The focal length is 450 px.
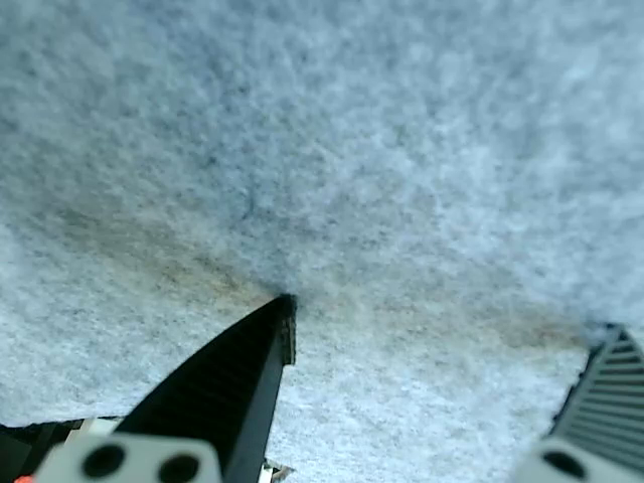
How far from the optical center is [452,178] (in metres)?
0.08

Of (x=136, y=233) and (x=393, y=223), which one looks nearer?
(x=393, y=223)

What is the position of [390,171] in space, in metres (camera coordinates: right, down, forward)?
(0.012, -0.013, 0.080)

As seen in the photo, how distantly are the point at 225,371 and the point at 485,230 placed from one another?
0.199 ft

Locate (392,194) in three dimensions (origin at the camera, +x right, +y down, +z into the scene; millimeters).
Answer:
(13, -9, 84)

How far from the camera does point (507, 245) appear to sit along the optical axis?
87 mm

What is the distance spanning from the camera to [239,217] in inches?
3.87

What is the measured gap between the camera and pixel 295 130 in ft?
0.27

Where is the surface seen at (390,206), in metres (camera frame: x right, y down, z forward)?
(0.013, -0.007, 0.087)

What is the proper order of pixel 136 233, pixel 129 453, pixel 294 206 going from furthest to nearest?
pixel 136 233 → pixel 294 206 → pixel 129 453

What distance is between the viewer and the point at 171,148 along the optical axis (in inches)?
3.48

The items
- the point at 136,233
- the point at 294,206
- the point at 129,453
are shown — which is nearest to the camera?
the point at 129,453

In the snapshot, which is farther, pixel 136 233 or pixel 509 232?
pixel 136 233

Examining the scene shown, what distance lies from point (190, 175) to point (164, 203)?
0.043 ft

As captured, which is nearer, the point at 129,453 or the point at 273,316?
the point at 129,453

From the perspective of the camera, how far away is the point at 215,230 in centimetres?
10.4

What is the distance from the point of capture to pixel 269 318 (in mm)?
114

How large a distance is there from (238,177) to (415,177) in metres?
0.03

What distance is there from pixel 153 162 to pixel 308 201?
0.03m

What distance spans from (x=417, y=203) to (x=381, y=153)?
1.1 centimetres

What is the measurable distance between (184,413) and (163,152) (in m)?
0.05

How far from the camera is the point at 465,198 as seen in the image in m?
0.08

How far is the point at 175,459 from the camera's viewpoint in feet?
0.24
